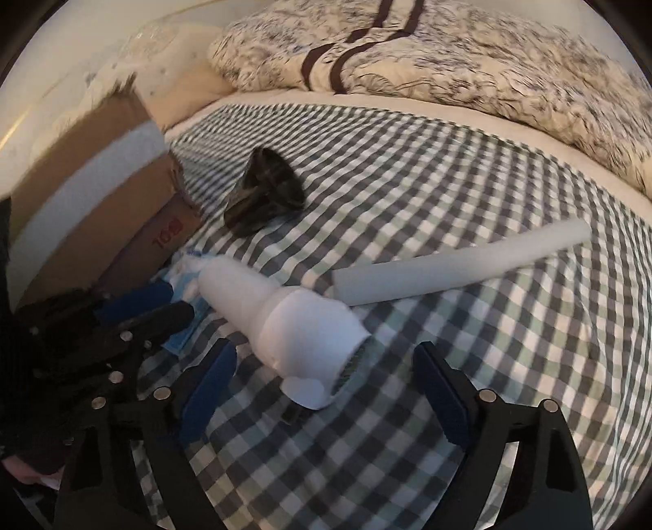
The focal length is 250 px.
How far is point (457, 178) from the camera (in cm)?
18.1
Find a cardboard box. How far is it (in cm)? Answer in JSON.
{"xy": [116, 234], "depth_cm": 13.4}
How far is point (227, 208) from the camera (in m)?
0.172
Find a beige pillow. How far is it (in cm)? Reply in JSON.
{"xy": [200, 85], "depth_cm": 61.6}
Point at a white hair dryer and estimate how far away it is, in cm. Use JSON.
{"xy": [306, 335], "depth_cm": 9.5}
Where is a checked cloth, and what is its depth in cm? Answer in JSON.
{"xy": [395, 184], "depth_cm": 18.8}
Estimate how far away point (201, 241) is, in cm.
19.6
